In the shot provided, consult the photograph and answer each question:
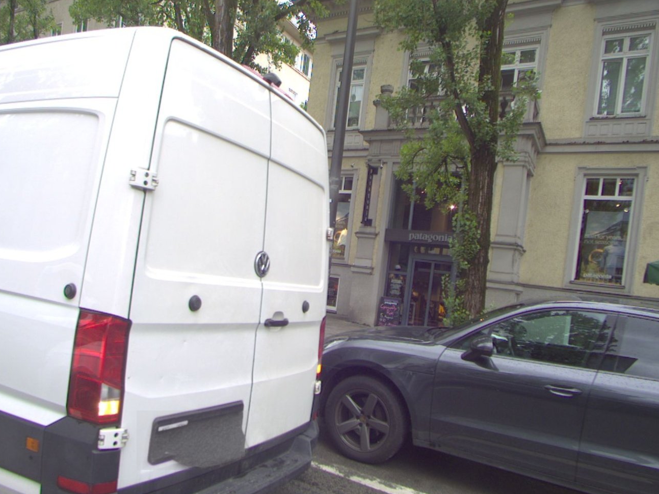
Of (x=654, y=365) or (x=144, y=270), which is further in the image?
(x=654, y=365)

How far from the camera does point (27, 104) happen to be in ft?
7.99

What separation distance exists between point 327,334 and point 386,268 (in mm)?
11752

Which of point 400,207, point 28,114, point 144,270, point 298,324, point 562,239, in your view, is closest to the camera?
point 144,270

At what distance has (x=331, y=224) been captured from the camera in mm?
3363

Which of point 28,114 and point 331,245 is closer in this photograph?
point 28,114

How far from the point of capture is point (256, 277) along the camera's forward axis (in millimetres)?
2676

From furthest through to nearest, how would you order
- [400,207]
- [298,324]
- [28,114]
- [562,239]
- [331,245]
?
[400,207]
[562,239]
[331,245]
[298,324]
[28,114]

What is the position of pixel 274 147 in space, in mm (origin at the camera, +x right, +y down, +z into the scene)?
(-308, -529, 2816)

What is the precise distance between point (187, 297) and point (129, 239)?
376 mm

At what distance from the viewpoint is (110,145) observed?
6.98 feet

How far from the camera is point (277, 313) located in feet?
9.24

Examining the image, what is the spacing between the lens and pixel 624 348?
144 inches

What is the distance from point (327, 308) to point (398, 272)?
1205cm

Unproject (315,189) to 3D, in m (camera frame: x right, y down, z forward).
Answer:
(-0.09, -0.35, 3.28)

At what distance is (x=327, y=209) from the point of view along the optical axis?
3.44 metres

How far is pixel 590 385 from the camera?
3.64 meters

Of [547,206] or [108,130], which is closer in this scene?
[108,130]

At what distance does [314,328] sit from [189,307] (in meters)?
1.21

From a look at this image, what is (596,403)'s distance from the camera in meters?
3.56

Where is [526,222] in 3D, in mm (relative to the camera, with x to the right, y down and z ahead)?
(5558, -635, 14722)

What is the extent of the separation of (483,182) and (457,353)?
213 inches

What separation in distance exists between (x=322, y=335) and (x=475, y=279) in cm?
601
